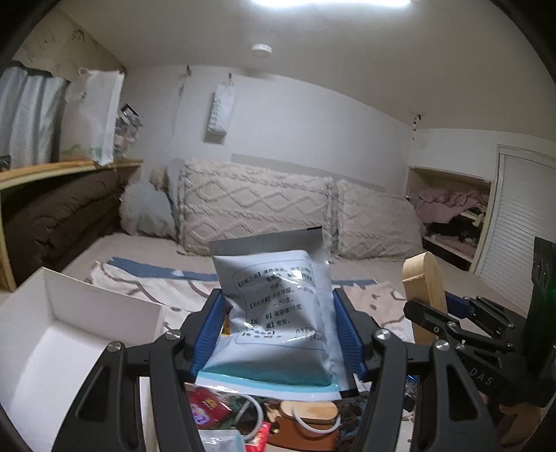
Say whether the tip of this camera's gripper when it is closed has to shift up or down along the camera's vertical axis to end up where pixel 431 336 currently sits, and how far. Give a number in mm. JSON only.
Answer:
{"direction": "down", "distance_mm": 52}

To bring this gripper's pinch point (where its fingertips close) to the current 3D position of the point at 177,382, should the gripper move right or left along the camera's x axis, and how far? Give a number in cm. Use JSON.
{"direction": "left", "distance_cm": 3.1}

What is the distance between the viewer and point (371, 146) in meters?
1.37

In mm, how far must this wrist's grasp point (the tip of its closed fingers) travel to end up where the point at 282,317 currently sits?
37

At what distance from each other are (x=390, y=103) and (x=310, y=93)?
57.1cm

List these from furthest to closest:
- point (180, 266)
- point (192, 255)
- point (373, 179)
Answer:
point (373, 179)
point (192, 255)
point (180, 266)

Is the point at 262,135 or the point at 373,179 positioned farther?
the point at 373,179

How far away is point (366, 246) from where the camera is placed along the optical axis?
100.5cm

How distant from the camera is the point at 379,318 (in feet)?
1.78

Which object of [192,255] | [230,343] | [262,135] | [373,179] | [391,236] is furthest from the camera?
[373,179]

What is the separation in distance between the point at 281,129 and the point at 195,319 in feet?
4.33

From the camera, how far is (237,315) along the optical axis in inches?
4.10

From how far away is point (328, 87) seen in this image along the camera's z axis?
3.743 feet

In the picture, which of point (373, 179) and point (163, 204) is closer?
point (163, 204)

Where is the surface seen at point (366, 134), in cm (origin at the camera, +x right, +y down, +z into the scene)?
(66.1, -76.0, 132.4)

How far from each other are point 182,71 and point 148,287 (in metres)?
1.26

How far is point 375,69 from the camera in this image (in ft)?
2.47

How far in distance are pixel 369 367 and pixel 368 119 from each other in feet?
5.46

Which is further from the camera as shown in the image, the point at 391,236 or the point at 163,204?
the point at 391,236

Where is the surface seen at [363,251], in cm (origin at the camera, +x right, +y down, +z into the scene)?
(44.1, 6.4, 100.5)

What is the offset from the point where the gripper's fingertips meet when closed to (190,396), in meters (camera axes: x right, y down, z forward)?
(-0.121, 0.191, 0.094)

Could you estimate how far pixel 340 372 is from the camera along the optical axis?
80 millimetres

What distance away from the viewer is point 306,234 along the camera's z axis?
0.13m

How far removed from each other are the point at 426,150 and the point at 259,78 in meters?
1.35

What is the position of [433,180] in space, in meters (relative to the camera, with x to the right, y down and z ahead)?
(1.386, -0.510, 1.451)

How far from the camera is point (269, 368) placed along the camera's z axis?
0.08 m

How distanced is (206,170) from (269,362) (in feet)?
2.72
